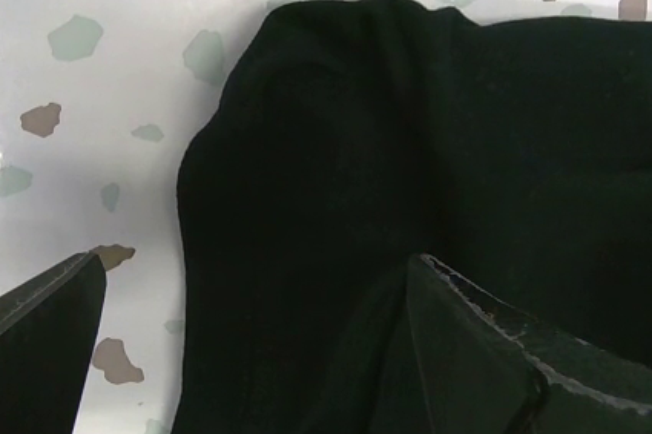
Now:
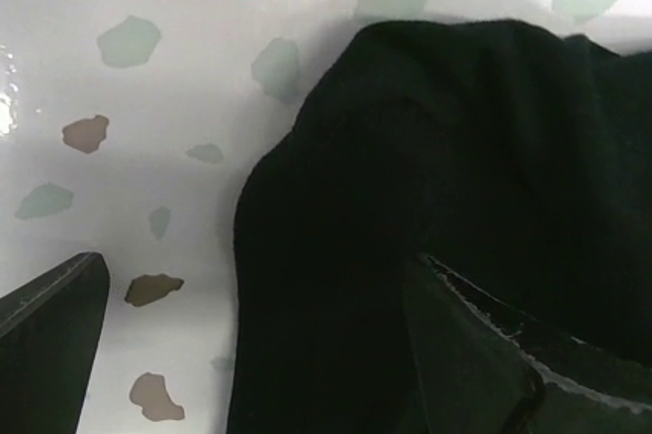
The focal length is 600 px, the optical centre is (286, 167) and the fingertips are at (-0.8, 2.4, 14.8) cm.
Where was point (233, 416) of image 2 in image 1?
[187, 376]
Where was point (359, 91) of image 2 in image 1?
[275, 70]
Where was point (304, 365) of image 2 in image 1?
[247, 321]
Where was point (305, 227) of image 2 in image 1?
[238, 193]
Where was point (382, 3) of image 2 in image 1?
out of view
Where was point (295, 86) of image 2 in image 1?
[221, 70]
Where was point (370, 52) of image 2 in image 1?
[278, 32]
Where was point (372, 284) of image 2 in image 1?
[301, 243]
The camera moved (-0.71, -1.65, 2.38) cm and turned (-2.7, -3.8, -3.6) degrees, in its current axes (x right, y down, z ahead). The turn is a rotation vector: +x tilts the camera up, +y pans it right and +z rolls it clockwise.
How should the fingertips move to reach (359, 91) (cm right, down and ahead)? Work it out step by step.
Same point in image 1: (275, 70)
Lens distortion: small
Without the rotation = (275, 70) rotated by (2.7, 3.8, 3.6) degrees = (322, 41)
Disparity in y = 41 - 91 = -50 px
Pixels from centre = 41 - 167 = -126 px
Depth = (focal length * move down - pixels from centre * move ahead) / disparity = (600 * (-1.65) - (-126) * 2.38) / (-50) = (-990 - (-299.88)) / (-50) = -690.12 / (-50) = 13.8 cm
Right of the camera = (x - centre x) * depth / focal length = (359 - 286) * 13.8 / 600 = 1.7 cm
Down from the camera = (y - centre y) * depth / focal length = (91 - 167) * 13.8 / 600 = -1.7 cm
Offset = (right, down, depth) - fingertips = (1.7, -1.7, 13.8) - (-0.8, 2.4, 14.8) = (2.5, -4.1, -1.0) cm
Between the fingers? no
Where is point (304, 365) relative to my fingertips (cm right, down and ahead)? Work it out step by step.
Same point in image 1: (247, 321)
Lens distortion: small
Without the rotation = (247, 321) rotated by (2.7, 3.8, 3.6) degrees = (278, 289)
Disparity in y = 289 - 365 = -76 px
Pixels from centre = 289 - 167 = 122 px
Depth = (focal length * move down - pixels from centre * move ahead) / disparity = (600 * (-1.65) - 122 * 2.38) / (-76) = (-990 - 290.36) / (-76) = -1280.36 / (-76) = 16.8 cm
Right of the camera = (x - centre x) * depth / focal length = (304 - 286) * 16.8 / 600 = 0.5 cm
Down from the camera = (y - centre y) * depth / focal length = (365 - 167) * 16.8 / 600 = 5.5 cm
Offset = (right, down, depth) - fingertips = (0.5, 5.5, 16.8) - (-0.8, 2.4, 14.8) = (1.3, 3.1, 2.0) cm
Between the fingers? no
